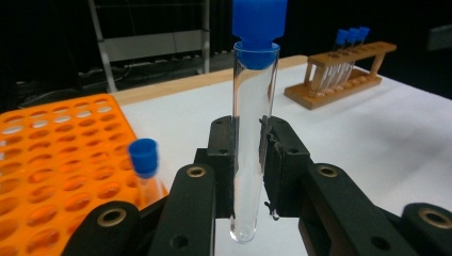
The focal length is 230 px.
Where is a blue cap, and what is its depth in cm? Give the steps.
Location: (143, 146)
Endpoints: (142, 139), (142, 177)
Apparent span = 177 - 139 = 38 px
Real span ~ 2.2 cm
Distance from the camera = focal length * real span / apparent span = 230 * 2.2 / 38 = 13.3 cm
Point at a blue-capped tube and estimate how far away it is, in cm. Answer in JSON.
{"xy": [258, 14], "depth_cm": 5.7}
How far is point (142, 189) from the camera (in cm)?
14.1
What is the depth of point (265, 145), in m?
0.083
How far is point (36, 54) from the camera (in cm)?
142.7
